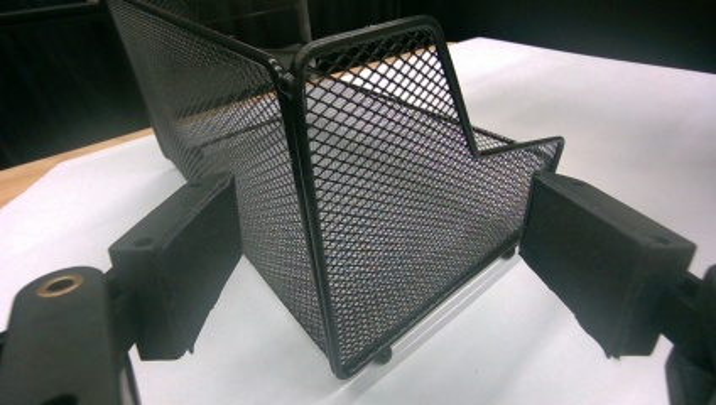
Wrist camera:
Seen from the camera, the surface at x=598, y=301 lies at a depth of 7.8 cm.
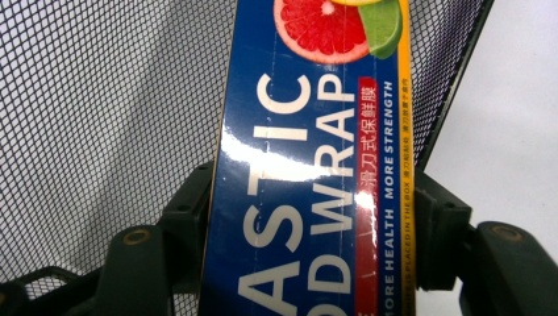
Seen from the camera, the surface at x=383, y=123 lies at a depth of 6.8 cm.
